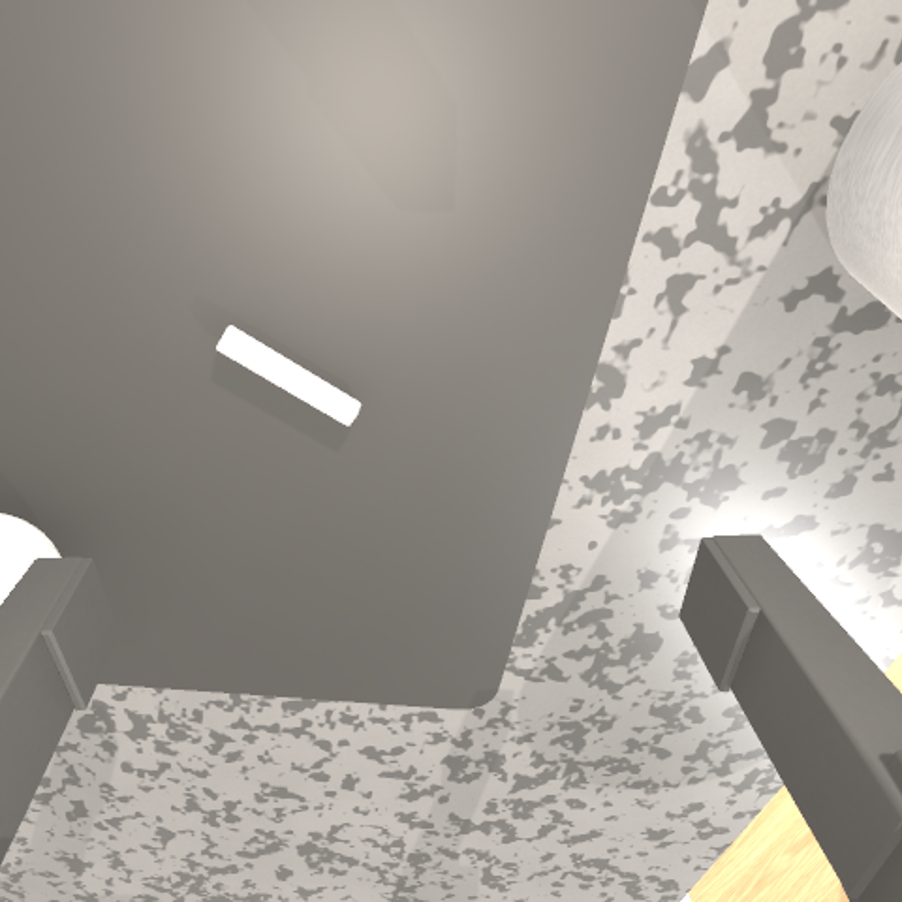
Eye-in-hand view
To line the hand up with the driver bit, how far left or right, and how far up or down? Left by 0.9 inches / up by 0.8 inches.
wrist view, fingers at point (677, 827), up or down? Down.
How far is point (534, 179) from me, looking through this camera? 5.1 inches.
Shift needed to aim at point (534, 179), excluding any forward motion? Right by 1.1 inches / up by 2.4 inches.
